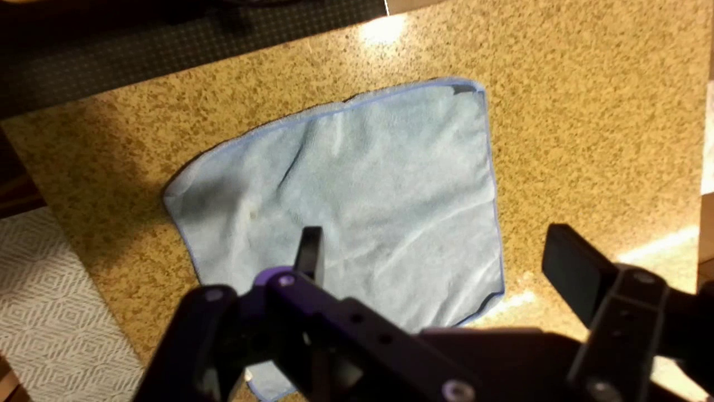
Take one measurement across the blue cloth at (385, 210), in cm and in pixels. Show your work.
Actual size ≈ 39.6 cm
Opposite edges: (182, 238), (496, 196)
Size in the image = √((496 - 182)² + (238 - 196)²) = 317 px
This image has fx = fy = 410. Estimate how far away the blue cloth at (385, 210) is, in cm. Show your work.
Distance = focal length · actual size / size in the image = 410 · 39.6 / 317 = 51.2 cm
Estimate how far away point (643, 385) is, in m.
0.070
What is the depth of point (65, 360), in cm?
67.3
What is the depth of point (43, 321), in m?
0.644
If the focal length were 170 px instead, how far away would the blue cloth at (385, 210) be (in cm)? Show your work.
Distance = focal length · actual size / size in the image = 170 · 39.6 / 317 = 21.2 cm
